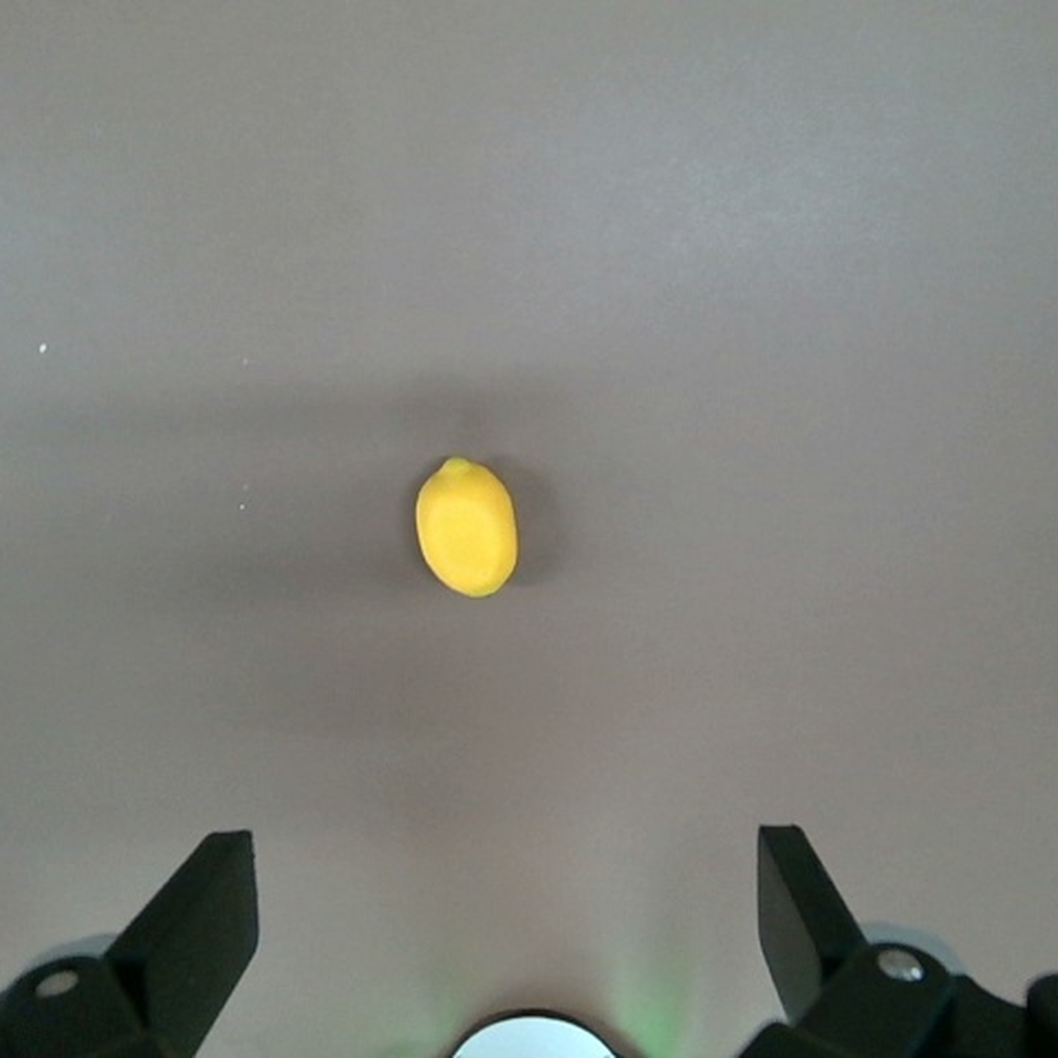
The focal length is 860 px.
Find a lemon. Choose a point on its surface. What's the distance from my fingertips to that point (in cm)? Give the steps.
Where the fingertips would meet: at (507, 843), depth ≈ 16.4 cm
Lemon: at (466, 527), depth ≈ 52.3 cm
Ahead = object depth - fingertip depth = 52.3 - 16.4 = 35.9 cm
Right of the fingertips ≈ -4.9 cm
Down from the fingertips ≈ -6.3 cm
Total distance = sqrt(ahead^2 + right^2 + down^2) = sqrt(35.9^2 + (-4.9)^2 + (-6.3)^2) = 36.8 cm
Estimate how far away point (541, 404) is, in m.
0.55
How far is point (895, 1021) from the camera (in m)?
0.09
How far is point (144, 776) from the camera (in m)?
0.64
